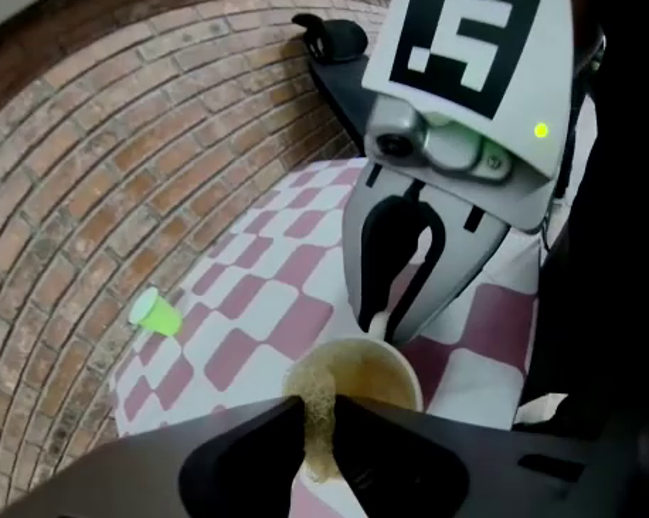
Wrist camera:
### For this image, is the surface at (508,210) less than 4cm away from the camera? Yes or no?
no

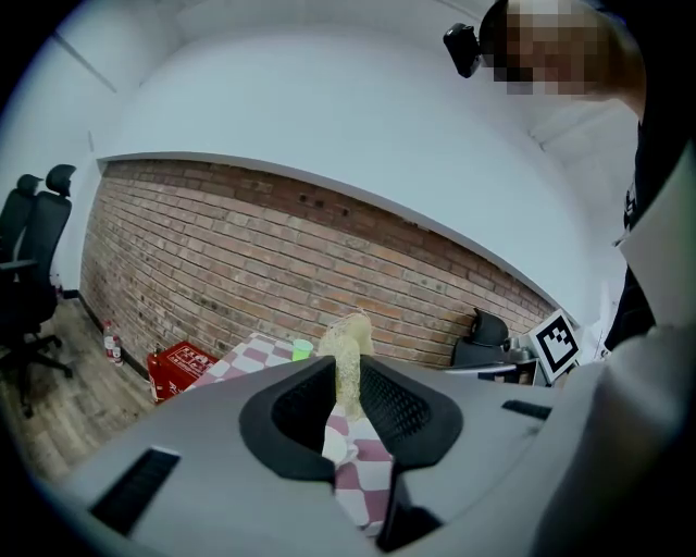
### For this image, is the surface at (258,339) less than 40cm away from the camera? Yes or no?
no

